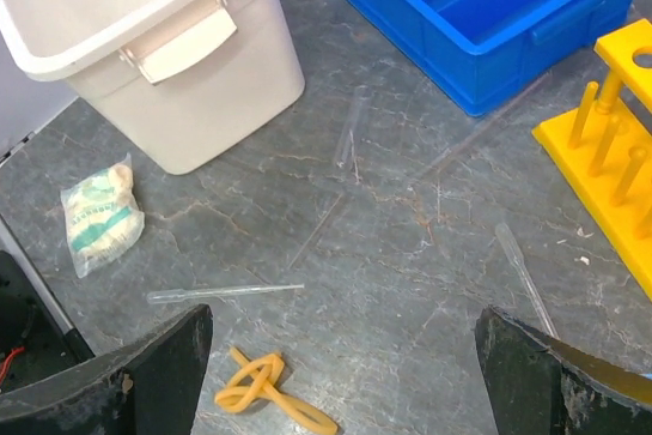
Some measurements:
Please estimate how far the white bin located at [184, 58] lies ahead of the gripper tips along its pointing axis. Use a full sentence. The remaining forward travel before the fingers are even with the white bin is 27.5 centimeters.
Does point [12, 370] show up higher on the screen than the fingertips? No.
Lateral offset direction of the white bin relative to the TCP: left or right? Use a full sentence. With the gripper as reference, the white bin sits to the left.
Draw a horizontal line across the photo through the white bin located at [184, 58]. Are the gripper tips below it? Yes.
